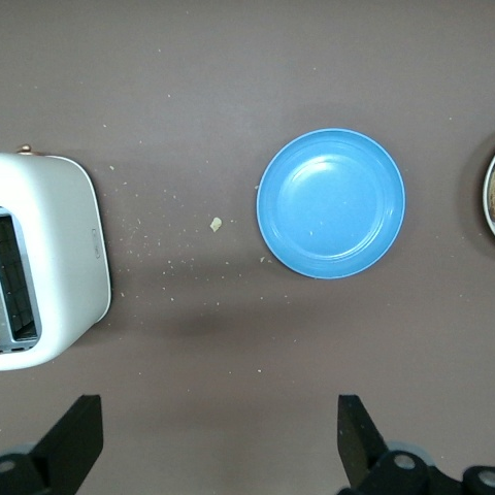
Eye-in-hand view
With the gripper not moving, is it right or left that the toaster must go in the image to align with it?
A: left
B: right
B
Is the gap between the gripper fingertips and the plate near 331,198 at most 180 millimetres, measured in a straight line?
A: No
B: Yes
A
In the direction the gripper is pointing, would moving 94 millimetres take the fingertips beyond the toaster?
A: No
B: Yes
A
